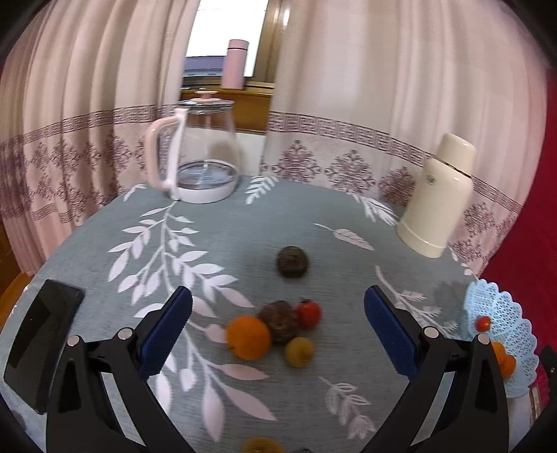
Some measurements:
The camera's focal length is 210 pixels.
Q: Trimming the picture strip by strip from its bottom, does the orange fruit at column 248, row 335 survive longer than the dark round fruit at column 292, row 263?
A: no
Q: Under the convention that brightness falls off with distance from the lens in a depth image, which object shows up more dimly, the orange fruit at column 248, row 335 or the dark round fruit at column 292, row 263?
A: the dark round fruit
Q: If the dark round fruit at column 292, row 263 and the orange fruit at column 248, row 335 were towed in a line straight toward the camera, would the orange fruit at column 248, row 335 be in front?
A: yes
